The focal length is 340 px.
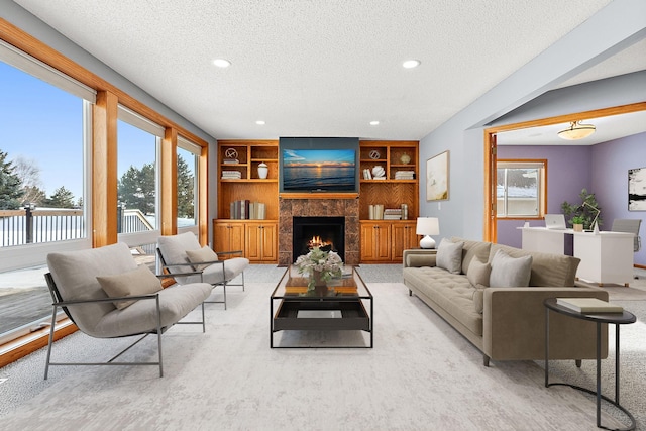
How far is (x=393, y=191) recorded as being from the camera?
741 centimetres

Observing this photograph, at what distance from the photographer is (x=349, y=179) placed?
6883 millimetres

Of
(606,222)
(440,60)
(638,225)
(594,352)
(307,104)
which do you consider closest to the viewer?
(594,352)

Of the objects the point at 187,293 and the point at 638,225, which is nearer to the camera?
the point at 187,293

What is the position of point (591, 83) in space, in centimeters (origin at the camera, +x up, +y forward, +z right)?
(148, 380, 300)

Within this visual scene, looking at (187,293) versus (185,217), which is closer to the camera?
(187,293)

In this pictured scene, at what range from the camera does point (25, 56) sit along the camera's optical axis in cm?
264

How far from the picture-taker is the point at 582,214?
7598 mm

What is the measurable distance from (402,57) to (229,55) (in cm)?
163

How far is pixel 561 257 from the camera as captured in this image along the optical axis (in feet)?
8.46

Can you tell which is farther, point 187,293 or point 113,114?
point 113,114

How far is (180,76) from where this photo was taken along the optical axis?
12.2ft

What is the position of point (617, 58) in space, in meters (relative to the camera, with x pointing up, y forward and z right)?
(1.49, 3.22, 2.78)

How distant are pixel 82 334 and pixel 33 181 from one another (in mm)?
1414

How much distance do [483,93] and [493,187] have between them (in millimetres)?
1307

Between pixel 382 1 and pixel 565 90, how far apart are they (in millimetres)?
2932

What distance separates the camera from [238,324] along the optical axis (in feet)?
10.9

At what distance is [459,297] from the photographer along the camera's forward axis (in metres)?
2.91

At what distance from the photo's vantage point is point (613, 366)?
2.43 m

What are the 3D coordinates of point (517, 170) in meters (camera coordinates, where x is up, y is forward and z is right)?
(1.08, 8.09, 4.61)

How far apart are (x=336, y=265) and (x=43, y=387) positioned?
227 centimetres

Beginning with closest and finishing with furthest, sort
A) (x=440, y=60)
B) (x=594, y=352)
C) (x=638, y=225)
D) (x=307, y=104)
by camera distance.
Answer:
(x=594, y=352), (x=440, y=60), (x=307, y=104), (x=638, y=225)

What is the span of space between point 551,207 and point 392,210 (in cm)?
394
